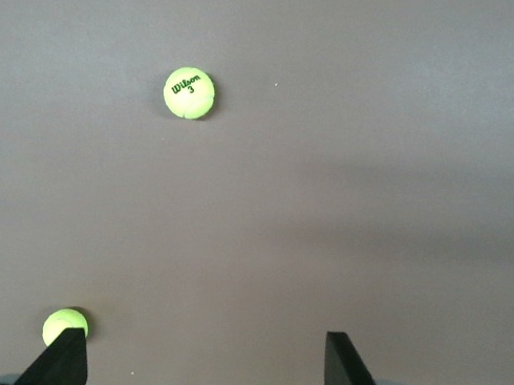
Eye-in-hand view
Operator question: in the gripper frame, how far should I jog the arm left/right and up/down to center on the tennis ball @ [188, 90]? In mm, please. left 48mm, up 174mm
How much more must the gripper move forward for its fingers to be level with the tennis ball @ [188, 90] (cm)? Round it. 39cm
